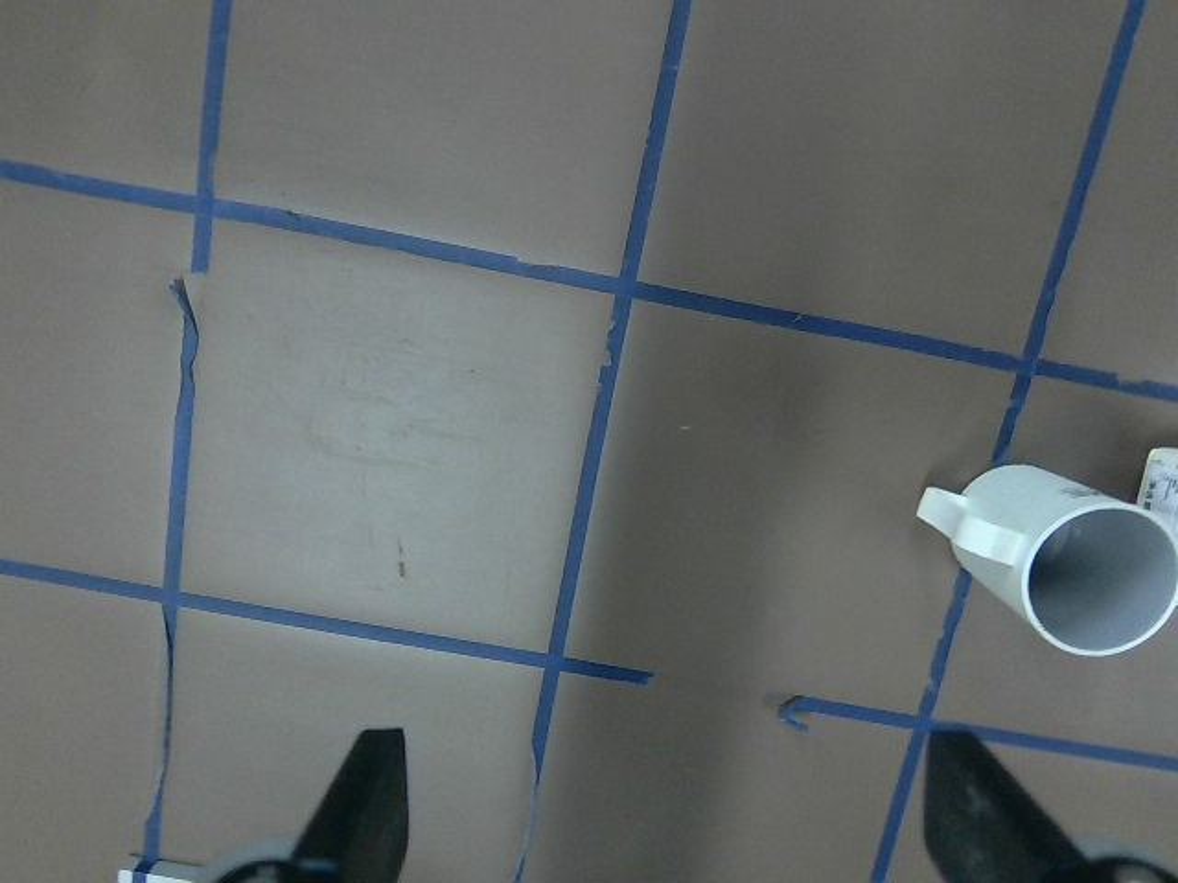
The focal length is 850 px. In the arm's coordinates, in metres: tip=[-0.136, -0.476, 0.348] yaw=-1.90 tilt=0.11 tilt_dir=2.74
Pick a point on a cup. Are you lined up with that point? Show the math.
Cup: pixel (1081, 561)
Where the gripper would land: (620, 418)
Offset right in the image ≈ 0.267 m
Offset up in the image ≈ -0.081 m
Image right, in the arm's axes = (cos(yaw), sin(yaw)) = (cos(-1.90), sin(-1.90)) = (-0.323, -0.946)
Image up, in the arm's axes = (-sin(yaw), cos(yaw)) = (0.946, -0.323)
Move = offset right × image right + offset up × image up = 0.267 × (-0.323, -0.946) + (-0.081) × (0.946, -0.323) = (-0.163, -0.226) m
New position = tip + move = (-0.136, -0.476) + (-0.163, -0.226) = (-0.299, -0.702) m
Distance to move = √((-0.163)² + (-0.226)²) = 0.279 m
Lined up (within 0.02 m)? 0.279 ≥ 0.02, so no
